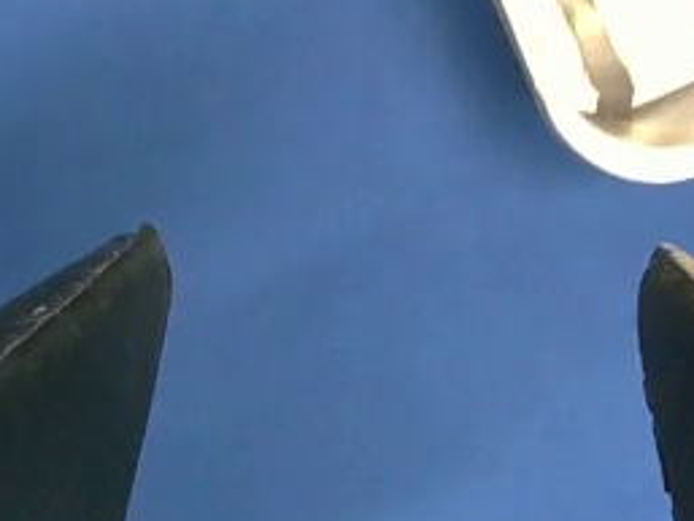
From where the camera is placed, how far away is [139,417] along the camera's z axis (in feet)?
0.474

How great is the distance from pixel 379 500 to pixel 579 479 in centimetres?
5.2

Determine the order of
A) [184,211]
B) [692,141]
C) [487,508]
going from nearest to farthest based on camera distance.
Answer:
[692,141] < [184,211] < [487,508]

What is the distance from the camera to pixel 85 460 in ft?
0.400

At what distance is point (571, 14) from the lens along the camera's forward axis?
243mm

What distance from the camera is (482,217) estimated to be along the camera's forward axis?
0.850ft

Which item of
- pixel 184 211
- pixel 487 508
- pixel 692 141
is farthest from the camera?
pixel 487 508

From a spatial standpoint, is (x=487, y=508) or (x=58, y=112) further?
(x=487, y=508)

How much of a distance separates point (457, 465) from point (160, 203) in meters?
0.099

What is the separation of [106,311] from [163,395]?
0.463ft

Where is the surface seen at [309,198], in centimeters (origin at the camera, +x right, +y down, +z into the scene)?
(-0.9, -1.5, 25.6)

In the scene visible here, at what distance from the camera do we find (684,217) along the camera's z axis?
10.32 inches

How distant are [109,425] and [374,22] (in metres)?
0.143

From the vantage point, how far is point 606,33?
9.63 inches

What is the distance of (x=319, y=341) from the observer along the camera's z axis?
264mm

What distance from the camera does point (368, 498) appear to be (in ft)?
0.900

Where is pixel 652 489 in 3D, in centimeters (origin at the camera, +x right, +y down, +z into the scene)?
(7.9, 5.9, 27.9)

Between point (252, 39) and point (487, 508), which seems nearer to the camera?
point (252, 39)

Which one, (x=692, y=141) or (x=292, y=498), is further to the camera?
(x=292, y=498)

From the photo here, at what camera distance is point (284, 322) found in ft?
0.861

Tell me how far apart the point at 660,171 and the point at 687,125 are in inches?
0.99

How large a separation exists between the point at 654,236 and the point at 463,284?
50 mm

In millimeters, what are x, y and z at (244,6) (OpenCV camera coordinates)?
(-24, -59, 244)
